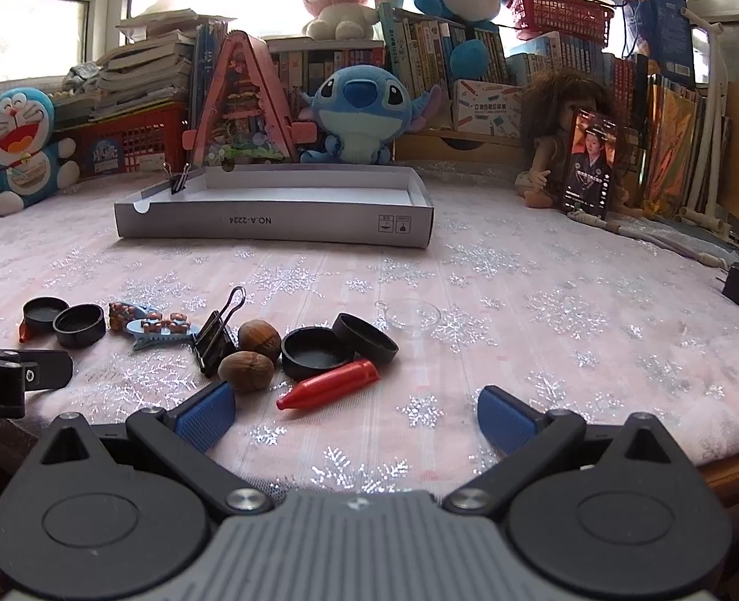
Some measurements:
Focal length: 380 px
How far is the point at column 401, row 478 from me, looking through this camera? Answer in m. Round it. 0.12
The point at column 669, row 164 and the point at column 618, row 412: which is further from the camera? point at column 669, row 164
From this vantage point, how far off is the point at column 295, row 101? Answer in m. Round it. 0.61
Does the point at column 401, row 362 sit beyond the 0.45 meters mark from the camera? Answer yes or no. no
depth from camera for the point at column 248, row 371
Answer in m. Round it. 0.15
